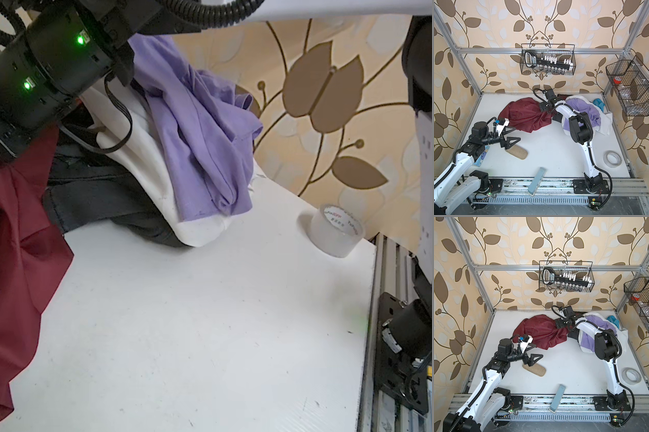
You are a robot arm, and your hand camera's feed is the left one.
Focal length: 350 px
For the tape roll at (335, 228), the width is 8.8 cm.
